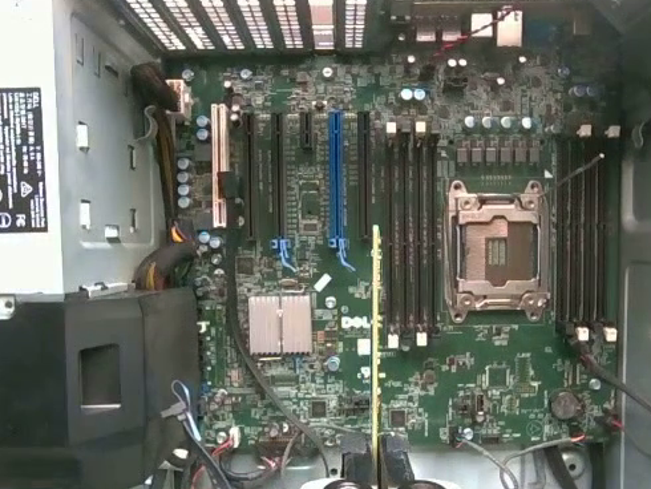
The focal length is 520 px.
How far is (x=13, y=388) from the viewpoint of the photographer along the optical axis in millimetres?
239

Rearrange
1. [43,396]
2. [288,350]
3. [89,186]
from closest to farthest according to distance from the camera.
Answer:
[43,396], [89,186], [288,350]

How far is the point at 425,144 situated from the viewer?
37.7 cm

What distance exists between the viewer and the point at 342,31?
34.4cm

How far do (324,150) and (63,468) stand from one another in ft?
0.83

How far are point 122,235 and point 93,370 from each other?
0.09 metres

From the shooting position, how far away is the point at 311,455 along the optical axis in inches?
15.02

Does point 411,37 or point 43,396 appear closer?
point 43,396

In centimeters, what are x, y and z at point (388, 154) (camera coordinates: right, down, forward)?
(4.6, -6.4, 37.8)

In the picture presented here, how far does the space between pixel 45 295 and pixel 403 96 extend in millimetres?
259

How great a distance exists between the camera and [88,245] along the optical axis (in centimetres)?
26.8

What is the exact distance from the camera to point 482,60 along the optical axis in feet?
1.24

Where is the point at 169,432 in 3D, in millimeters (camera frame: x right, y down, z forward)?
(-89, 108, 297)

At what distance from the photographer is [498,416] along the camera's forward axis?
37.7 centimetres

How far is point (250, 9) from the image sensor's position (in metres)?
0.31

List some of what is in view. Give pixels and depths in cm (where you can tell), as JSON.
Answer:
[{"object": "ram", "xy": [377, 334]}, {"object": "empty CPU socket", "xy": [497, 251], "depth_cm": 37.6}, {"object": "motherboard", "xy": [324, 387], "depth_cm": 38.1}]

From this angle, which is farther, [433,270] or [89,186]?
[433,270]

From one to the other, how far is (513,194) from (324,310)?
16.0 centimetres
